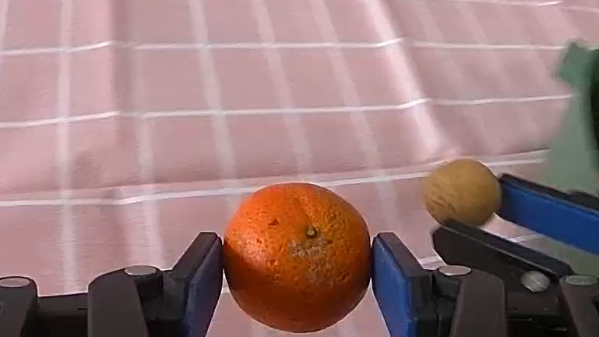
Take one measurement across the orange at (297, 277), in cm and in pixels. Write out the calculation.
True size ≈ 3.8 cm
Opposite edges: (294, 183), (299, 333)
Apparent size = √((299 − 294)² + (333 − 183)²) = 150 px
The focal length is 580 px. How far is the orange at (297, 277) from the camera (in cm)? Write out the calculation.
Distance = focal length × true size ÷ apparent size = 580 × 3.8 ÷ 150 = 14.7 cm
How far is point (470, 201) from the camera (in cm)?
18.6
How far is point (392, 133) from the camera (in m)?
0.31
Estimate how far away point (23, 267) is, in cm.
21.6
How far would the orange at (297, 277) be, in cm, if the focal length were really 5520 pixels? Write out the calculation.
Distance = focal length × true size ÷ apparent size = 5520 × 3.8 ÷ 150 = 139.8 cm
